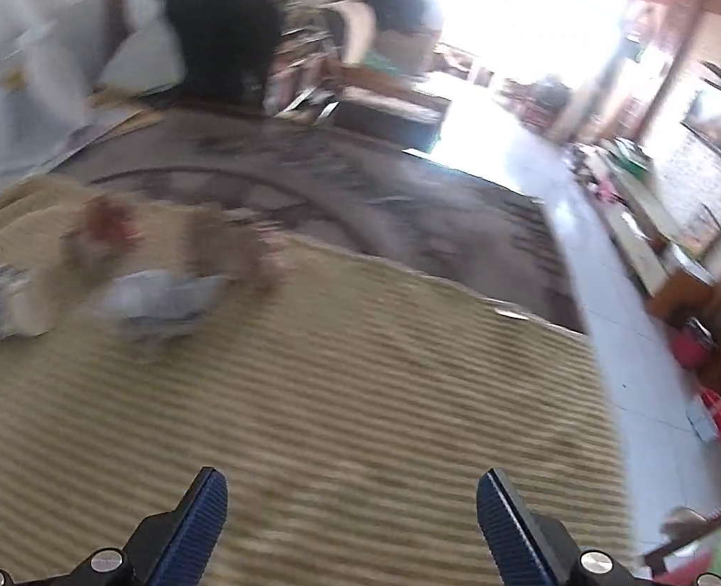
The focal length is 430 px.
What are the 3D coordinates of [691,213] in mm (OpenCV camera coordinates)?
(2314, -677, 2380)

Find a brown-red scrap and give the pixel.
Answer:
[106, 231]

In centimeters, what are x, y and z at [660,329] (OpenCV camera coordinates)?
(176.5, 13.9, 210.3)

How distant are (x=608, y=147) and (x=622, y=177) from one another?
599mm

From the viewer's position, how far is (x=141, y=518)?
0.205m

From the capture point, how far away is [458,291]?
443 millimetres

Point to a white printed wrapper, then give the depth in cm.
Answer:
[1,301], 24.8 cm

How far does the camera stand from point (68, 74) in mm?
460

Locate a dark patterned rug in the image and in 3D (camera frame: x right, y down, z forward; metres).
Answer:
(353, 175), at (-0.010, -0.164, 0.584)

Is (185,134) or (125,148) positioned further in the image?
(185,134)

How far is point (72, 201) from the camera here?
15.78 inches

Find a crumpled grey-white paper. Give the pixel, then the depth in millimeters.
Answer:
(155, 305), 277 millimeters

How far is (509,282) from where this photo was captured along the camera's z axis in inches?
19.28

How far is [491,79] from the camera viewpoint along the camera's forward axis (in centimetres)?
482.9

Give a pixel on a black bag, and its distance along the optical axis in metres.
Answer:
(226, 41), 0.747 metres

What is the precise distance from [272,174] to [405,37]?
9.861 ft

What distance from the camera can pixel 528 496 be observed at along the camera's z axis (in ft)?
0.932

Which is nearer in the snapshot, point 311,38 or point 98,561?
point 98,561

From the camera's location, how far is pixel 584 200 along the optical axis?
3.226m

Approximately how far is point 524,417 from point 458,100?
4.553 m

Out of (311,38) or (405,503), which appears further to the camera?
(311,38)

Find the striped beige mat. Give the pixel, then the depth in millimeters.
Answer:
(353, 400), 310 millimeters

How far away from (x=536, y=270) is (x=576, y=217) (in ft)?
8.971
